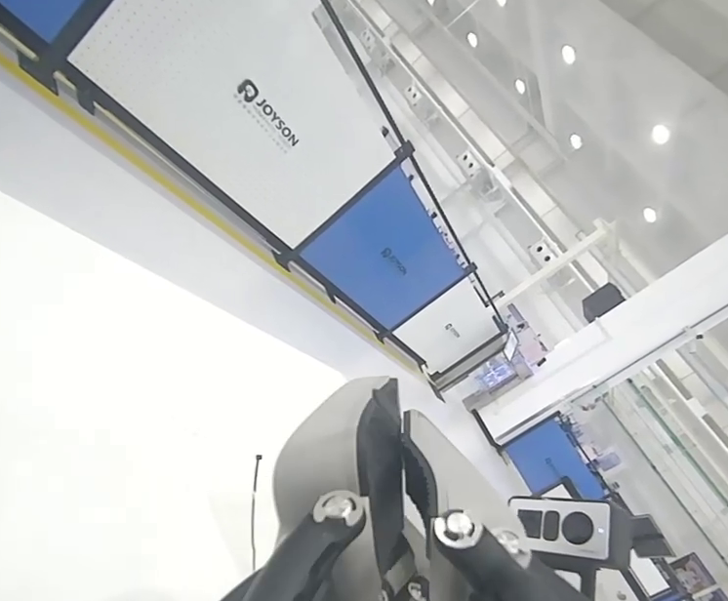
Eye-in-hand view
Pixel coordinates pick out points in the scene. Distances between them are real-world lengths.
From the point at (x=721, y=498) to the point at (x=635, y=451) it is ninety-nine centimetres.
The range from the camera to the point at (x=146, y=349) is forty-three centimetres.
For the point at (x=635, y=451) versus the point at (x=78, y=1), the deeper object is the point at (x=635, y=451).
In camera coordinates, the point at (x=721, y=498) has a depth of four hundred twenty-three centimetres.
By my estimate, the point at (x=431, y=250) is three hundred nine centimetres from the camera.
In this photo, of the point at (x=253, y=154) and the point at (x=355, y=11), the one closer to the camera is the point at (x=253, y=154).
